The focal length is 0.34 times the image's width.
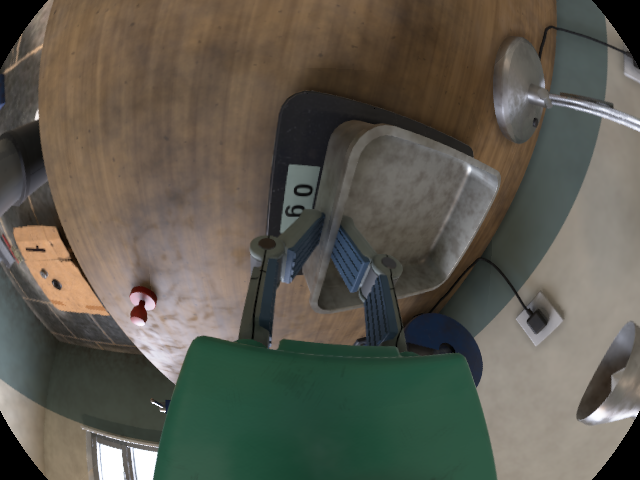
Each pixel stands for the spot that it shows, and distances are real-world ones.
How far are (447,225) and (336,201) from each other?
15.8cm

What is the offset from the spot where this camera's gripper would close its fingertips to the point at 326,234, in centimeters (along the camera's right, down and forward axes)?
(0.1, -0.1, -0.9)

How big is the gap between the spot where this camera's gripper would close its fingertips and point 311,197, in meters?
0.055

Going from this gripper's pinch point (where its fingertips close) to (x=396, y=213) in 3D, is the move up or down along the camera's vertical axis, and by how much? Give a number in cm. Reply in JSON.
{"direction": "up", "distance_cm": 2.0}

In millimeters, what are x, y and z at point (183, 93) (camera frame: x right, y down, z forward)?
(-95, -102, 107)

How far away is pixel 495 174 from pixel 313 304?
0.581ft

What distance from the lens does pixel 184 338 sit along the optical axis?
0.264 meters

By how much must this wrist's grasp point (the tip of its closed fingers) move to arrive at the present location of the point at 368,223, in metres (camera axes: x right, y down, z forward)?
(0.036, -0.011, 0.044)

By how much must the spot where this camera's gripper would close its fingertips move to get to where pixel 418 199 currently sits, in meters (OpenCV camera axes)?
(0.082, -0.033, 0.046)

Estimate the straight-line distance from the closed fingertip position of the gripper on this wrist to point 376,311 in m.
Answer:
0.058

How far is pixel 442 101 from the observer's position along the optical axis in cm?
16.4

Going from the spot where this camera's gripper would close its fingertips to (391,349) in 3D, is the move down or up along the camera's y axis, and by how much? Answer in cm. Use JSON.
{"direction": "down", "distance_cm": 3.1}

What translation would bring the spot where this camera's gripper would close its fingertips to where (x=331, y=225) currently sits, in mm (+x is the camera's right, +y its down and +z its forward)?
(3, -5, -16)

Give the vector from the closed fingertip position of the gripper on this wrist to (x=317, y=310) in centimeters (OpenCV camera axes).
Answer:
(-0.4, 5.4, 2.8)

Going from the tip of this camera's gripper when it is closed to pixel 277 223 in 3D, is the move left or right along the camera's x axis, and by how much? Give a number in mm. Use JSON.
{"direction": "left", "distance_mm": 38}

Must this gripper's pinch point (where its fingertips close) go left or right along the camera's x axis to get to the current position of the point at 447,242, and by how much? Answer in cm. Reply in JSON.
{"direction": "right", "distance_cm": 13.0}

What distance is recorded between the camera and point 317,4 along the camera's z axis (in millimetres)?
91

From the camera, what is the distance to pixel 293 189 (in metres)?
0.163

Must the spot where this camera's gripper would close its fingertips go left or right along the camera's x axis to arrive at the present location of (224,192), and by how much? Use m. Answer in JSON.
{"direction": "left", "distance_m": 0.081}

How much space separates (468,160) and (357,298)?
0.442 ft
